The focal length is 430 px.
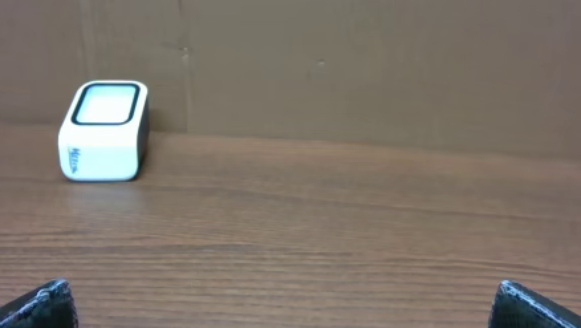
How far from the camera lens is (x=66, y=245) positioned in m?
0.401

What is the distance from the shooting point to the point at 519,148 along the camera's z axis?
2.043ft

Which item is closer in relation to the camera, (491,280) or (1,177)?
(491,280)

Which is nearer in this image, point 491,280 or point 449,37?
point 491,280

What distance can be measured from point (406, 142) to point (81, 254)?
1.468 feet

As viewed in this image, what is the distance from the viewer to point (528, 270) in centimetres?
39.9

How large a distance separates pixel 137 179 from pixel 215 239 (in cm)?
15.8

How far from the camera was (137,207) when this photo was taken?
1.520 feet

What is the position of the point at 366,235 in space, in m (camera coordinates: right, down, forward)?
(0.076, 0.072, 0.437)

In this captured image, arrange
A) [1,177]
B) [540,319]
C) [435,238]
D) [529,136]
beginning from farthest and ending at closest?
1. [529,136]
2. [1,177]
3. [435,238]
4. [540,319]

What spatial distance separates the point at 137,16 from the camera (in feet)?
1.911

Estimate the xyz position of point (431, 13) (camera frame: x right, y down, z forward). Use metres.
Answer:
(0.183, -0.194, 0.552)

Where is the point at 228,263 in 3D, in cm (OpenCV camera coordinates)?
(-5.5, 8.9, 38.8)

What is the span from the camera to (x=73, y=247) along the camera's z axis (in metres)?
0.397

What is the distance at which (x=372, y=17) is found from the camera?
560 millimetres

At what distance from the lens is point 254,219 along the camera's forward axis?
45.2 cm

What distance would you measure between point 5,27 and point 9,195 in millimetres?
288

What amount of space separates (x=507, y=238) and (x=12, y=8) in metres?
0.700

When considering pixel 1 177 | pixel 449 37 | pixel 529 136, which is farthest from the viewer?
pixel 529 136

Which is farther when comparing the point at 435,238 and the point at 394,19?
the point at 394,19

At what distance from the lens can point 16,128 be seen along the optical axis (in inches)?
25.07

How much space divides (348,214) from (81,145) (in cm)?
31.1

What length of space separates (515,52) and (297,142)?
315 millimetres
